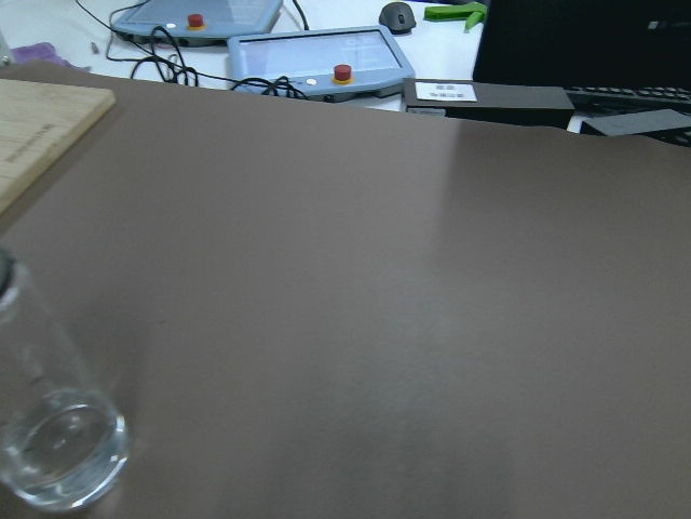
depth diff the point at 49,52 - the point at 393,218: 18 in
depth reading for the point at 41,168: 19 in
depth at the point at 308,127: 22 in
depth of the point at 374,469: 11 in
